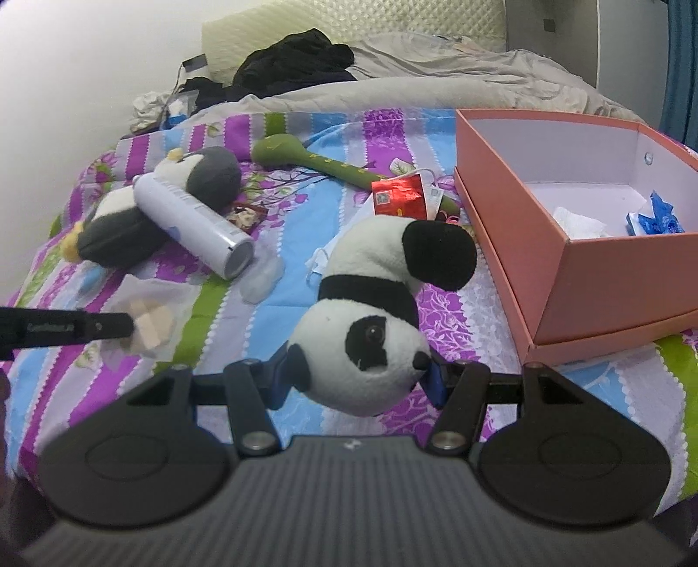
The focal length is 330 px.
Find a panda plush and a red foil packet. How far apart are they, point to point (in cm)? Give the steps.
Panda plush: at (357, 351), depth ≈ 10.8 cm
Red foil packet: at (398, 197), depth ≈ 34.0 cm
Difference in the image plane ≈ 11.4 cm
Depth difference = 34.0 - 10.8 = 23.2 cm
Distance = √(difference in the image plane² + depth difference²) = √(11.4² + 23.2²) = 25.8 cm
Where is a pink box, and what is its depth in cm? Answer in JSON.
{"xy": [575, 300], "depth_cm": 16.9}
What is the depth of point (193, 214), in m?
0.349
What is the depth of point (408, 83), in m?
0.625
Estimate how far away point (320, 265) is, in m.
0.335
